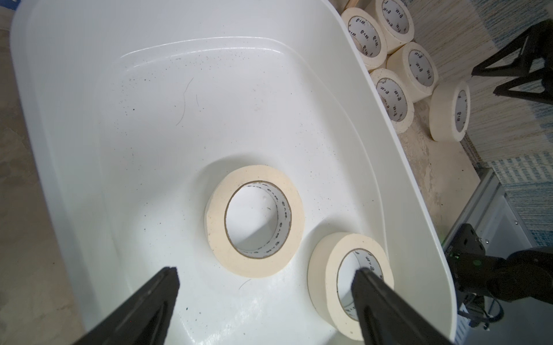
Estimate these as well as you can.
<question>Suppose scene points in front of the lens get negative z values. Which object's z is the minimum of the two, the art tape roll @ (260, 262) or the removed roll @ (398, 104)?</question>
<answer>the removed roll</answer>
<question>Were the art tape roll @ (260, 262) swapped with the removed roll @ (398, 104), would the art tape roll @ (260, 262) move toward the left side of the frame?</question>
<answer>no</answer>
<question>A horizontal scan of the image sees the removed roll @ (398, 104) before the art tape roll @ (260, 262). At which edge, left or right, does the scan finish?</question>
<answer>left</answer>
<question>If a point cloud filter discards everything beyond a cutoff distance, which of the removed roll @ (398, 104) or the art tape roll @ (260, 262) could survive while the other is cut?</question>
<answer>the art tape roll</answer>
